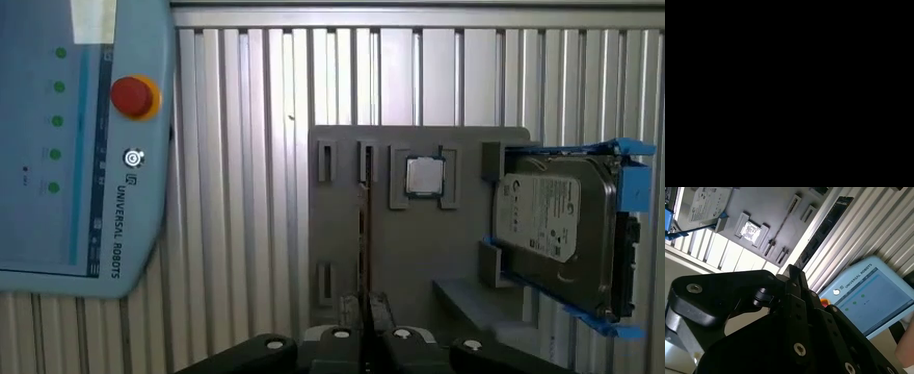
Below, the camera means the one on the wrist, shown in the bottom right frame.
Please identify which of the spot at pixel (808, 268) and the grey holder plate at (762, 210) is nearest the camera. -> The grey holder plate at (762, 210)
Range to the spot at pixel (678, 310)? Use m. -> 0.066 m
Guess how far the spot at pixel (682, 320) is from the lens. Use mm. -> 66 mm
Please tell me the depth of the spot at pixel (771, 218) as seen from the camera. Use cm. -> 33.3 cm
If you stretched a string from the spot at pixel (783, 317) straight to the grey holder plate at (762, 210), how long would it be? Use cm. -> 30.2 cm
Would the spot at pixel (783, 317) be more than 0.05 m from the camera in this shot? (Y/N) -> Y
